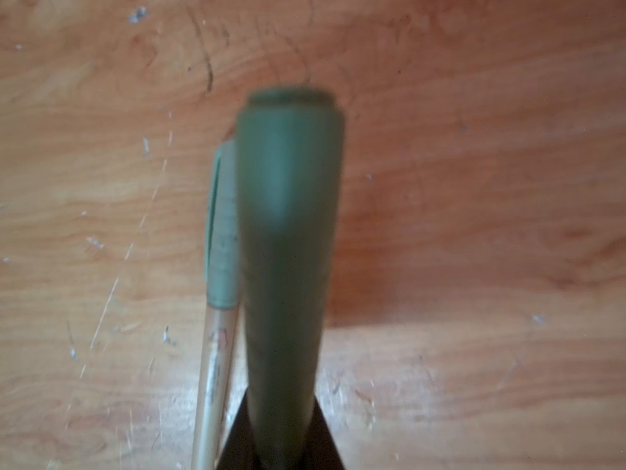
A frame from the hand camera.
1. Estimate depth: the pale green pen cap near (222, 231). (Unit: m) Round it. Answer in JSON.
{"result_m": 0.10}
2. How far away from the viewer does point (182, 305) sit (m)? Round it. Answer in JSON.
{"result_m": 0.12}
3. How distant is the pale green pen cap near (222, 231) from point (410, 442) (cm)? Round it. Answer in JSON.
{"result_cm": 11}
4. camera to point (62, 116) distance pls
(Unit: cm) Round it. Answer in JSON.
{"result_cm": 11}
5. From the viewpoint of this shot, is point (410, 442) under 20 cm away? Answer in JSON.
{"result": true}
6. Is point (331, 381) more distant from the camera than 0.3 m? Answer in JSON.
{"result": false}
